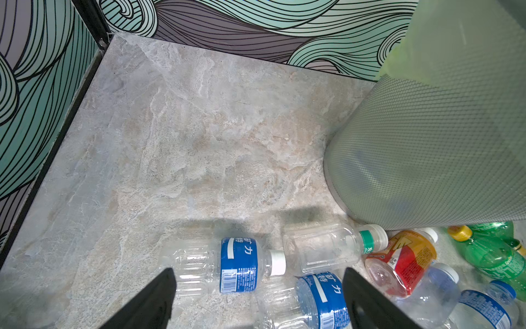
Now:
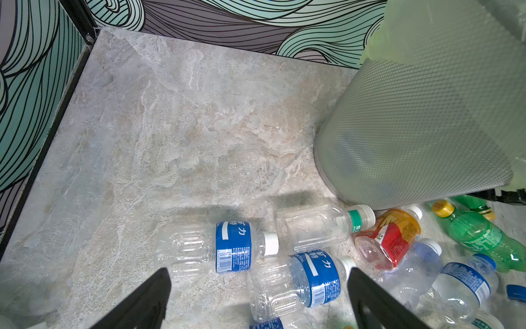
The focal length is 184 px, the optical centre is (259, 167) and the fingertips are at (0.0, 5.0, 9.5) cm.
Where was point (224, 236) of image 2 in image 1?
[230, 254]
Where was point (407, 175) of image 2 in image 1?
[425, 198]
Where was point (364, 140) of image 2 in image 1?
[378, 160]
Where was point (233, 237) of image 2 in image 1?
[238, 256]
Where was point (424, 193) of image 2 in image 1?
[442, 218]
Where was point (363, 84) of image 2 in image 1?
[381, 102]
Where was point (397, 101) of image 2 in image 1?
[418, 123]
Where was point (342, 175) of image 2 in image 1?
[354, 193]
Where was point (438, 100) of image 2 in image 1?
[468, 126]
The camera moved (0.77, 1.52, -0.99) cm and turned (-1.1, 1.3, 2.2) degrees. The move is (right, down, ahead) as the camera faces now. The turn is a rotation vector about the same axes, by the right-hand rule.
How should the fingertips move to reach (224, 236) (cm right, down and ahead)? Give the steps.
Match in image 1: (230, 254)
Lens distortion: small
Without the rotation = (230, 254) rotated by (1.1, -1.3, -2.2) degrees = (229, 251)
Parallax in y = 251 - 236 = 15 px
Pixels from centre = 251 - 167 = 84 px
Depth = (focal length * move down - pixels from centre * move ahead) / parallax = (184 * 1.52 - 84 * (-0.99)) / 15 = (279.68 - (-83.16)) / 15 = 362.84 / 15 = 24.2 cm
Right of the camera ≈ -4.6 cm
Down from the camera ≈ 8.4 cm
Offset = (right, down, depth) - fingertips = (-4.6, 8.4, 24.2) - (0.0, 5.0, 9.5) = (-4.6, 3.4, 14.7) cm
Would the fingertips close on that exact spot? no
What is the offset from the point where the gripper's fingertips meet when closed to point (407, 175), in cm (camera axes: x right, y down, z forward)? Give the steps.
Match in image 1: (425, 198)
Lens distortion: small, but non-square pixels can throw off triangulation
Estimated depth ≈ 24.2 cm
Right of the camera ≈ 19.4 cm
Down from the camera ≈ 0.9 cm
Offset = (right, down, depth) - fingertips = (19.4, 0.9, 24.2) - (0.0, 5.0, 9.5) = (19.4, -4.1, 14.7) cm
Would the fingertips close on that exact spot? no
